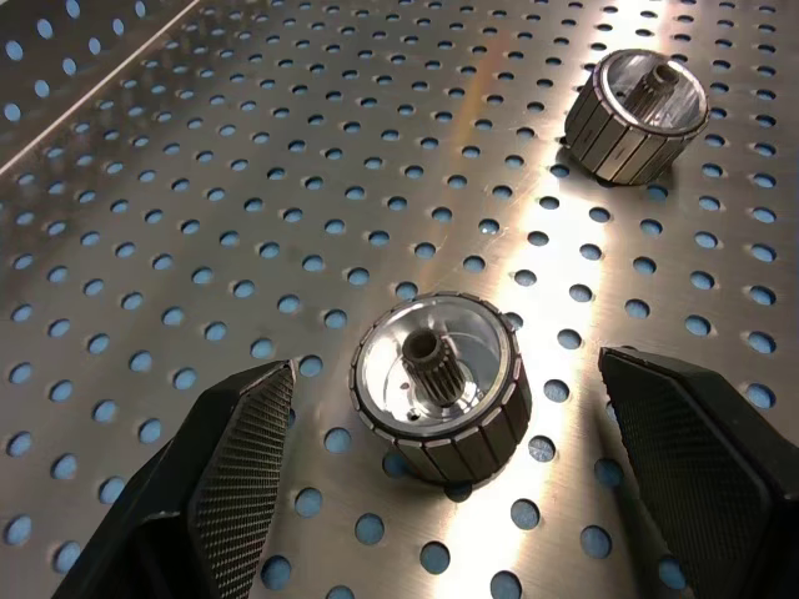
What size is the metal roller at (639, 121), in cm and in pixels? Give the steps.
Real size ≈ 3.5 cm
Edge pixels: (591, 76), (676, 155)
Size in the image = √((676 − 591)² + (155 − 76)²) = 116 px
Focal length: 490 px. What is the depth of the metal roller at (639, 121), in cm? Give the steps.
Depth = focal length × real size ÷ size in the image = 490 × 3.5 ÷ 116 = 14.8 cm
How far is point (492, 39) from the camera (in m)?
0.206
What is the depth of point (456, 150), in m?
0.169
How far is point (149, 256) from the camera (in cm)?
15.2
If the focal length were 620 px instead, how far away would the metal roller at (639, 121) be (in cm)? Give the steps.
Depth = focal length × real size ÷ size in the image = 620 × 3.5 ÷ 116 = 18.7 cm
